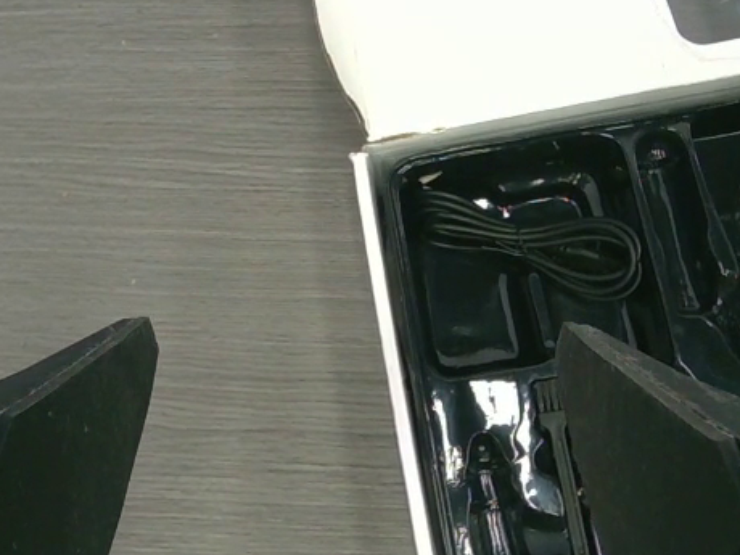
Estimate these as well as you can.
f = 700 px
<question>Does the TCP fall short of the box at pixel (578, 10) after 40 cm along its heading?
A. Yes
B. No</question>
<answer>B. No</answer>
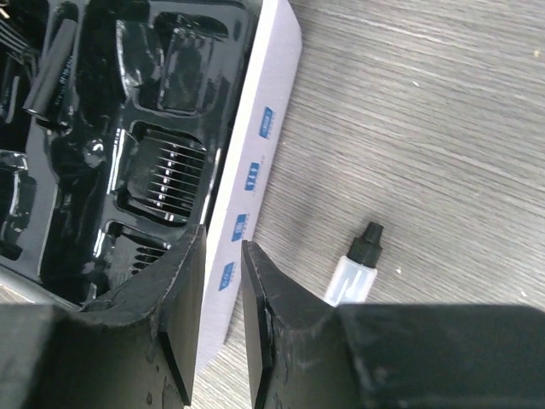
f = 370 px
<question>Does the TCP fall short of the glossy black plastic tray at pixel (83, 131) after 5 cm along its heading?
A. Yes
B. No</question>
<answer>A. Yes</answer>
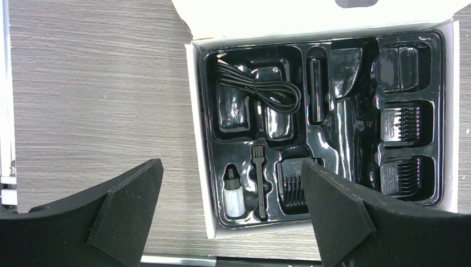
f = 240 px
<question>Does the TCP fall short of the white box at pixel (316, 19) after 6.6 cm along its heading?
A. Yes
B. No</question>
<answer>A. Yes</answer>
